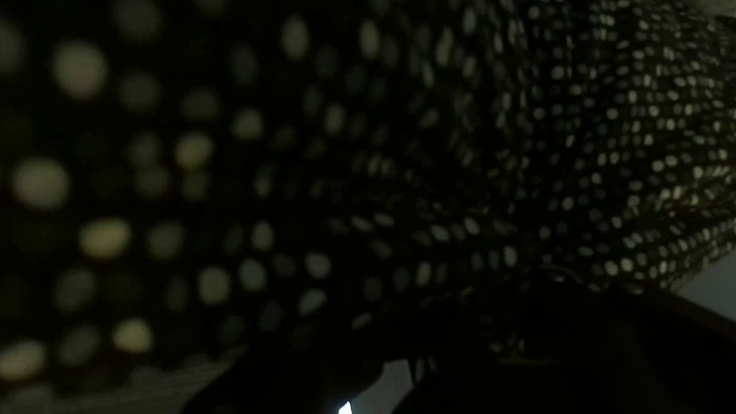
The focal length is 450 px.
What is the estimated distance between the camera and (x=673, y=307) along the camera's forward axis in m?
0.108

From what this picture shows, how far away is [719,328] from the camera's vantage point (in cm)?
10.0

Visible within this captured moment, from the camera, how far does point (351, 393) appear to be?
0.357ft

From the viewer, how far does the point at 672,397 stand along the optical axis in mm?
73

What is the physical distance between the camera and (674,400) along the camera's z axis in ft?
0.239
